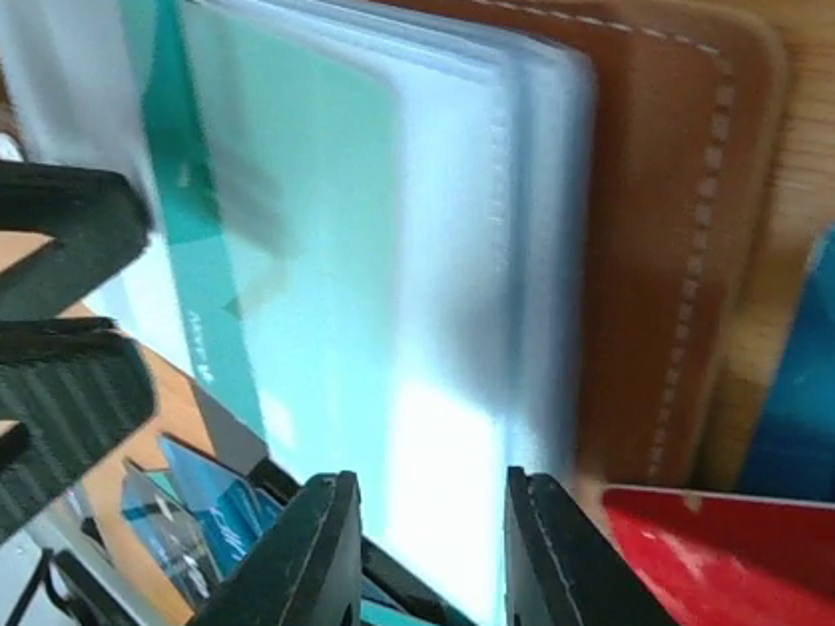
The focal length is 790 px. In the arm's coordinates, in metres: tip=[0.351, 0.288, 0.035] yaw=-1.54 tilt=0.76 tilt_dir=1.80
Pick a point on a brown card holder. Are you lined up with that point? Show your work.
Brown card holder: pixel (692, 76)
Spot straight below the gripper: (492, 458)
Error right in the image ≈ 0.013 m
Error up in the image ≈ 0.054 m
Image right, in the arm's axes = (cos(yaw), sin(yaw)) = (cos(-1.54), sin(-1.54)) = (0.031, -1.000)
Image up, in the arm's axes = (-sin(yaw), cos(yaw)) = (1.000, 0.031)
Move = error right × image right + error up × image up = 0.013 × (0.031, -1.000) + 0.054 × (1.000, 0.031) = (0.054, -0.011) m
Goal = tip + move = (0.351, 0.288) + (0.054, -0.011) = (0.405, 0.277) m
Distance to move = √(0.054² + (-0.011)²) = 0.055 m
Lined up (within 0.02 m)? 0.055 ≥ 0.02, so no
